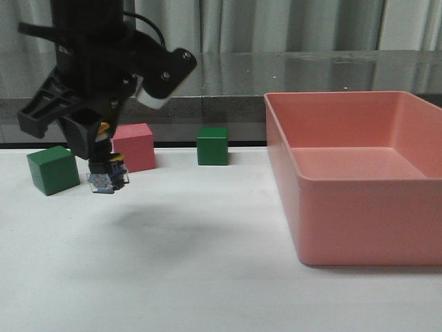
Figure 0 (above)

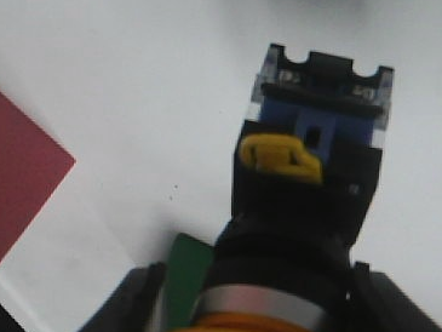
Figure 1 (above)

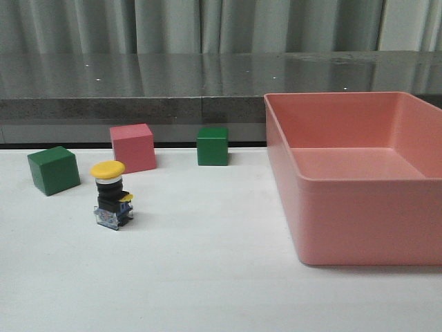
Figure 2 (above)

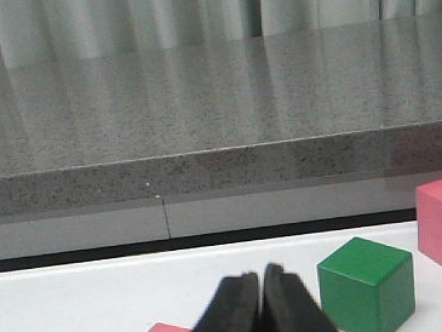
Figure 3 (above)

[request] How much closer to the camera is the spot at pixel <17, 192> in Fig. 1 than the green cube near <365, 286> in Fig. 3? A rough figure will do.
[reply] 16 cm
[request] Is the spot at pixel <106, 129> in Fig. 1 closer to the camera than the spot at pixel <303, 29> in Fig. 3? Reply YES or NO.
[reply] YES
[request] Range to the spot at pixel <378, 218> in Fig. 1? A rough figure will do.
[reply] 23 cm
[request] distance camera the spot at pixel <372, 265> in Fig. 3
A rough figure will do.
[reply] 40 cm
